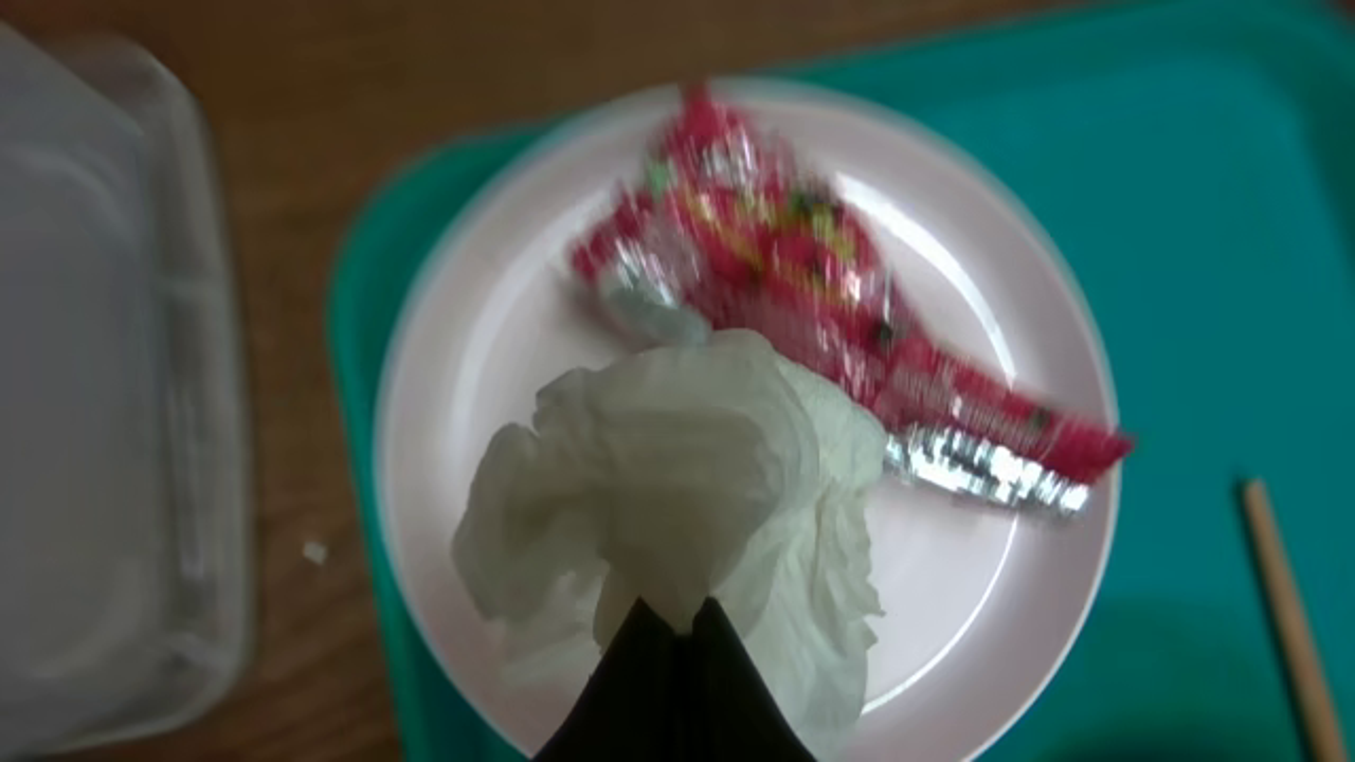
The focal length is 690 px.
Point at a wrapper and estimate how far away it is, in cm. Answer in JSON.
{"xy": [731, 246], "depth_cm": 17.3}
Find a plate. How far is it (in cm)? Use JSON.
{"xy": [985, 578], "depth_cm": 19.0}
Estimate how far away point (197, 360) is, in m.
0.20
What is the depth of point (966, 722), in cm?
17.6
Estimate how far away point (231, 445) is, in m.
0.20
